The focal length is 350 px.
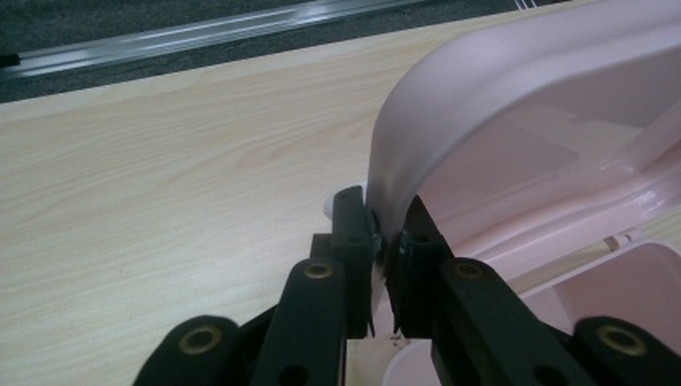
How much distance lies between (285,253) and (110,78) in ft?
3.467

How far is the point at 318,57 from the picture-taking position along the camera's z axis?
0.373 metres

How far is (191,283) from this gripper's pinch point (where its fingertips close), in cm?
23.6

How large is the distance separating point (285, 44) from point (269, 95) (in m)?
0.909

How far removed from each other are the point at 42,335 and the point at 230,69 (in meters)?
0.278

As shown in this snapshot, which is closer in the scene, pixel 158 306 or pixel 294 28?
pixel 158 306

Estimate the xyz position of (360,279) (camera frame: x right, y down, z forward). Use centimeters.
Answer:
(0.5, 2.0, 8.1)

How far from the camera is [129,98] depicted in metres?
0.331

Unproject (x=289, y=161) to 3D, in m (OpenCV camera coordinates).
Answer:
(-0.049, -0.030, 0.337)

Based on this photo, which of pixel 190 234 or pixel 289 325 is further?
pixel 190 234

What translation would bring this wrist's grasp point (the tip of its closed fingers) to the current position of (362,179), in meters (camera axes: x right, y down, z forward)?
(0.011, -0.021, 0.231)

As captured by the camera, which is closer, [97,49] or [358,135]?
[358,135]

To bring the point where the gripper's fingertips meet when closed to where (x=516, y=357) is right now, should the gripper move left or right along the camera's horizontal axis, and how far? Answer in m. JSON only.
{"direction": "right", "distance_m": 0.017}

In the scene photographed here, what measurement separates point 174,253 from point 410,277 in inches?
10.72

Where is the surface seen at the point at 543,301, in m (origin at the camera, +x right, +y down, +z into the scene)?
(0.186, 0.099, 0.318)

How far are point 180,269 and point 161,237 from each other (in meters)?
0.033

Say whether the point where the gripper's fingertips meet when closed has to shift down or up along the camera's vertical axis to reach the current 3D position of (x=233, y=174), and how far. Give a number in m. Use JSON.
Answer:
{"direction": "up", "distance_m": 0.025}

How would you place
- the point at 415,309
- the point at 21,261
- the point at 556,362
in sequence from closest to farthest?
the point at 556,362, the point at 415,309, the point at 21,261

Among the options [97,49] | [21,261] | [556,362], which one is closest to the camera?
[556,362]

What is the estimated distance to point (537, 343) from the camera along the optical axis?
5.4 cm

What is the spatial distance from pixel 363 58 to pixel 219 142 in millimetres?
179

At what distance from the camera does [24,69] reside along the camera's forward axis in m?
0.991

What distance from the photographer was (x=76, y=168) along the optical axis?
0.306m

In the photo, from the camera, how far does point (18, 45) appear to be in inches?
39.34

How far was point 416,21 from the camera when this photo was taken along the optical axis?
122.6 cm

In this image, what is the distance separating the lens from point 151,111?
330mm

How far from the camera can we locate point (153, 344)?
0.277 m
